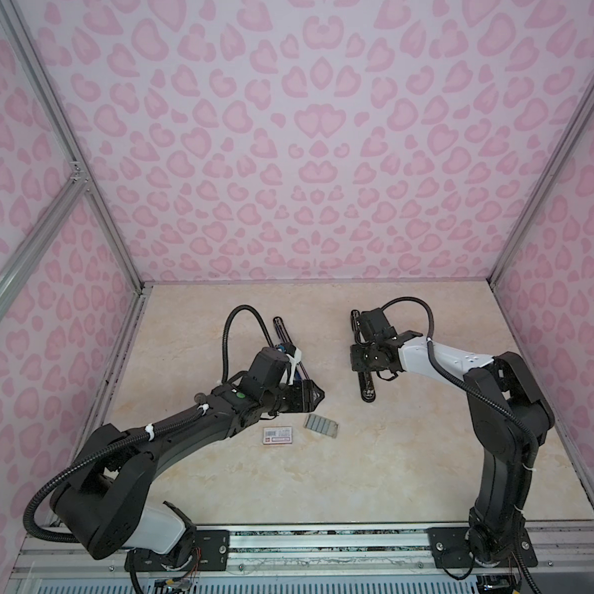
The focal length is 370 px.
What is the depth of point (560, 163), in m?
0.93
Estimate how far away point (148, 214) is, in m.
1.06
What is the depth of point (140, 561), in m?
0.73
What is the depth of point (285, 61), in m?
0.79
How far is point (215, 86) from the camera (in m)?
0.83
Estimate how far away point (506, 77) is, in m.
0.82
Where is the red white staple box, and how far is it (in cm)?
(271, 435), 88.8 cm
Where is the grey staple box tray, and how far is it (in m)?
(321, 425), 0.918 m
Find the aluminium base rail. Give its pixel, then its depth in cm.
(241, 558), 74.4 cm
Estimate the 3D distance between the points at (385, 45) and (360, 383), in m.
0.78
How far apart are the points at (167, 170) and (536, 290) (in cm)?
107.6
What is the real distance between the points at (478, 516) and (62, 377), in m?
0.94
